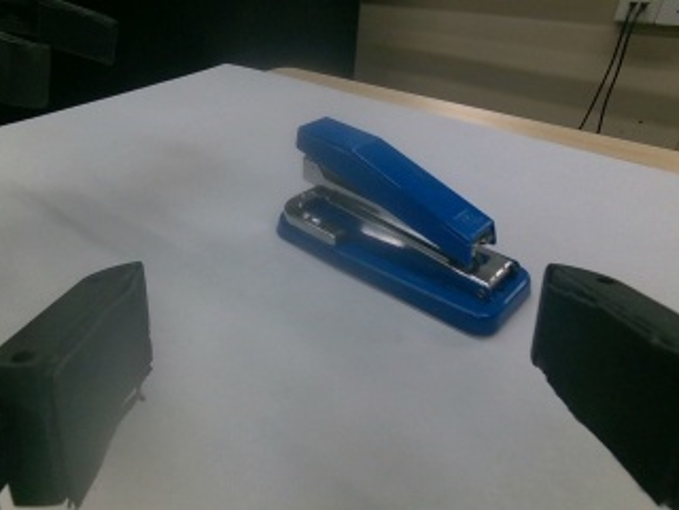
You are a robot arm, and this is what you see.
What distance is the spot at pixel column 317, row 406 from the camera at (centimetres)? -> Maybe 17.3 cm.
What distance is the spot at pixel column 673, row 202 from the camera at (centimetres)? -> Maybe 29.7 cm.
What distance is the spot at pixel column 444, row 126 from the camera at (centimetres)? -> Maybe 40.2 cm.
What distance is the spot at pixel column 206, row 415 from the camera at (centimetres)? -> Maybe 16.8 cm.
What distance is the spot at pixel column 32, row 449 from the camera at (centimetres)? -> Maybe 5.7 cm.
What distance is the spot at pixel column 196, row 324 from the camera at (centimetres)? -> Maybe 20.6 cm.
